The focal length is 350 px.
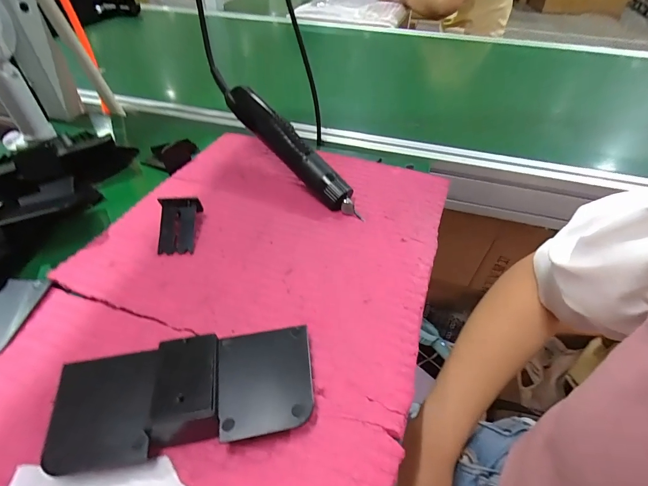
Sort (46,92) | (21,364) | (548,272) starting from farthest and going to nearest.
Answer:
(46,92), (548,272), (21,364)

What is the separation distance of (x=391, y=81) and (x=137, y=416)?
111.9 cm

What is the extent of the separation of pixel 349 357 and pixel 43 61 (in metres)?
0.572

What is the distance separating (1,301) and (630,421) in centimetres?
44.5

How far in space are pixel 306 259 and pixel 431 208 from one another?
6.47 inches

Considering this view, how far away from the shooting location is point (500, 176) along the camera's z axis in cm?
48.1

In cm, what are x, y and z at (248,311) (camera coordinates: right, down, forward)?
(-6.4, 5.7, 29.5)

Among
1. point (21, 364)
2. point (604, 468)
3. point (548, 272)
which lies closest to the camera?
point (604, 468)

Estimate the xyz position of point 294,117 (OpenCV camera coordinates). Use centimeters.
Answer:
(-13.2, -55.0, 154.7)

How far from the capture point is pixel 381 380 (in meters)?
0.255

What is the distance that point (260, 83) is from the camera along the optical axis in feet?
4.538

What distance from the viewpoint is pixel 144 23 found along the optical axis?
105.4 centimetres

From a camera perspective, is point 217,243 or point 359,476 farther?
point 217,243

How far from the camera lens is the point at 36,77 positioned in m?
0.500

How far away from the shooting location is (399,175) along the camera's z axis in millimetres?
443

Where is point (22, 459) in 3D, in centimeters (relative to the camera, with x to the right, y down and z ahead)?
(-18.3, 13.1, 21.4)

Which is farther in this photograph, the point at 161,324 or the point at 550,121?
the point at 550,121

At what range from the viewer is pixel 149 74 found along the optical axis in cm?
122.0

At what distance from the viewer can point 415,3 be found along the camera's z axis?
1.024 meters

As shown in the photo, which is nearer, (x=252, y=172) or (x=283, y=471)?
(x=283, y=471)

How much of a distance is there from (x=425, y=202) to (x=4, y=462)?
41.0cm

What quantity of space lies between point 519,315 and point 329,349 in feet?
0.721

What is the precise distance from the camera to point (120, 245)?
346 mm
